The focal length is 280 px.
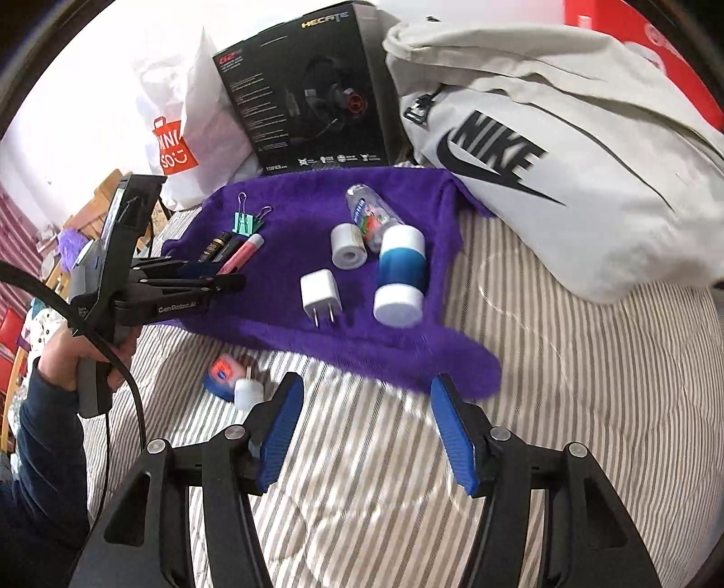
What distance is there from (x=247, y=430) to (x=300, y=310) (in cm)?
16.7

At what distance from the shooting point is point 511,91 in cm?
15.5

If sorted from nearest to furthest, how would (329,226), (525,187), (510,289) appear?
(525,187) < (510,289) < (329,226)

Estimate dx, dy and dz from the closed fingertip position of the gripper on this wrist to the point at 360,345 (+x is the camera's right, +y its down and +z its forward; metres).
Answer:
(-0.005, -0.013, 0.040)

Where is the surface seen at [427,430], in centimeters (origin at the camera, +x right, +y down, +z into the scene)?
(3.9, 8.0, 16.8)

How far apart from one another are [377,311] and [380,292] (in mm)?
13

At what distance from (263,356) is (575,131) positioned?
0.300 m

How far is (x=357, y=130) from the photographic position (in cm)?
30.4

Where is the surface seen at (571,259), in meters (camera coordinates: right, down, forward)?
(0.157, -0.037, 0.171)

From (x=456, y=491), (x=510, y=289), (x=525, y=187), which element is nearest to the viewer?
(x=456, y=491)

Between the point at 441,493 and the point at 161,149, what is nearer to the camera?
the point at 441,493

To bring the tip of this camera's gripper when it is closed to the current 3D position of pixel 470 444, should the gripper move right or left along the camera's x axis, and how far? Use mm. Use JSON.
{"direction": "right", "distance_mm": 30}

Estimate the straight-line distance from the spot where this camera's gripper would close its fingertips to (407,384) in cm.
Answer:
5.6

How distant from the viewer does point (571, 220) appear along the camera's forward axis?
151 mm

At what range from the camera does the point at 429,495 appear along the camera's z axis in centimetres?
14.4

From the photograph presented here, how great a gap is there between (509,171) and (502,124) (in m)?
0.041

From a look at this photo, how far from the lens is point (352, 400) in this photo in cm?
19.0

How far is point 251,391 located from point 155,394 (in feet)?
0.498

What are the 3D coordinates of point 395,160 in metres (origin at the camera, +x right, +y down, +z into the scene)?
(0.039, -0.208, 0.352)

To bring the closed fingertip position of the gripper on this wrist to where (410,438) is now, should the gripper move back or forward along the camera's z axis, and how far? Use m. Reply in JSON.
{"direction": "forward", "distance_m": 0.038}

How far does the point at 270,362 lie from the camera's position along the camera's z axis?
0.721 feet

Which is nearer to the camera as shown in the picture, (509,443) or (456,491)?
(509,443)

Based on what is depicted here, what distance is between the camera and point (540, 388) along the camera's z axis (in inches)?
6.42

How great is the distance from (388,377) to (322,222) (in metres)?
0.192

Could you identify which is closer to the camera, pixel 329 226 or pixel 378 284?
pixel 378 284

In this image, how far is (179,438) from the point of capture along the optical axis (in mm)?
195

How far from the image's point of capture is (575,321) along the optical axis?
181mm
